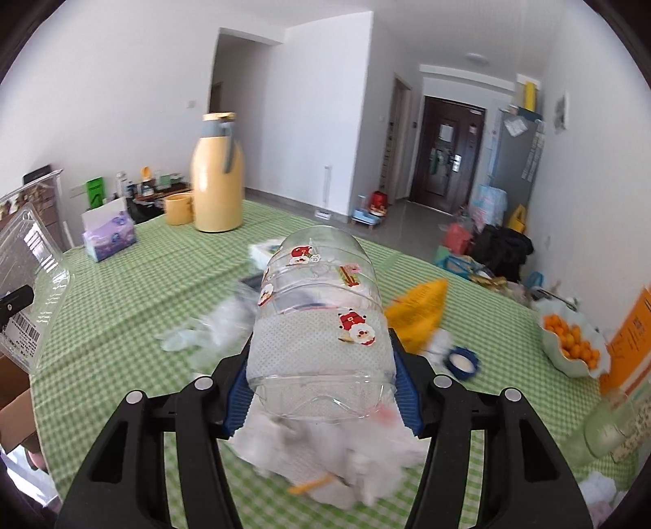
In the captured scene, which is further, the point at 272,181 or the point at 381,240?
the point at 272,181

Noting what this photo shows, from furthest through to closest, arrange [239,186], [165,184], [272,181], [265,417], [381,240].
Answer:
1. [272,181]
2. [381,240]
3. [165,184]
4. [239,186]
5. [265,417]

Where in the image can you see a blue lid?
(462,360)

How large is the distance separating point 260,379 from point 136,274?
0.492m

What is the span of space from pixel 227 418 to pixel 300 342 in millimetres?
37

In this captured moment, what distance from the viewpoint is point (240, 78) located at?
9.928 ft

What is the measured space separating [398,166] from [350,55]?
6.943 feet

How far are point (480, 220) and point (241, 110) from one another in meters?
3.732

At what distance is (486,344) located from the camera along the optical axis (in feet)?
1.138

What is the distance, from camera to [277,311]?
9.7 centimetres

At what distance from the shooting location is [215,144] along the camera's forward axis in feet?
1.693

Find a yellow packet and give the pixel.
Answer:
[419,309]

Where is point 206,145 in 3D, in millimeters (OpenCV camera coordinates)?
(-288, -305, 518)

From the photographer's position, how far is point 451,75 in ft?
9.659

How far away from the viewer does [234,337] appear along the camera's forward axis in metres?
0.298

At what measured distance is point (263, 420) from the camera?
0.163 m

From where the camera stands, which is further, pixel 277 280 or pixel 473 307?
pixel 473 307

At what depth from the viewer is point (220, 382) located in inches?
2.95

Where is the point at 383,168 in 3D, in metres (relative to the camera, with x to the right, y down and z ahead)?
(0.918, -1.528, 3.527)
